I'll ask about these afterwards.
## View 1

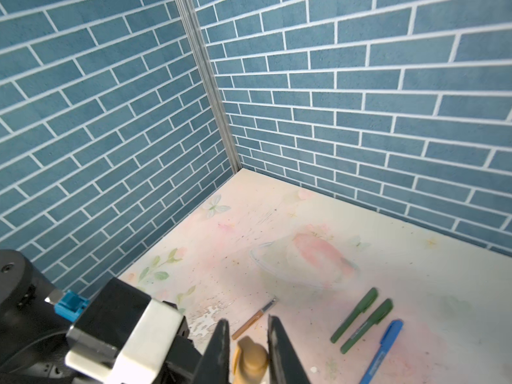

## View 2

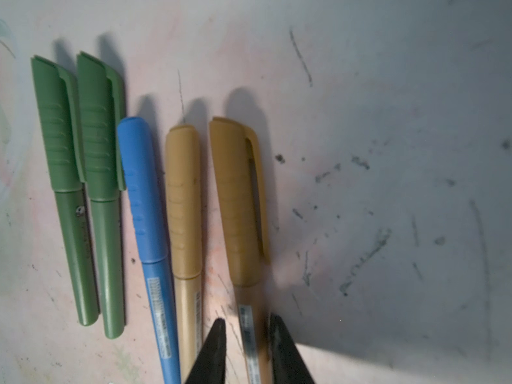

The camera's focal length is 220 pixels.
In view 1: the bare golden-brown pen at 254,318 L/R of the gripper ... right
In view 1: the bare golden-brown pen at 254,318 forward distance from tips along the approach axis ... 261 millimeters
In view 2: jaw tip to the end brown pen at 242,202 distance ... 54 millimeters
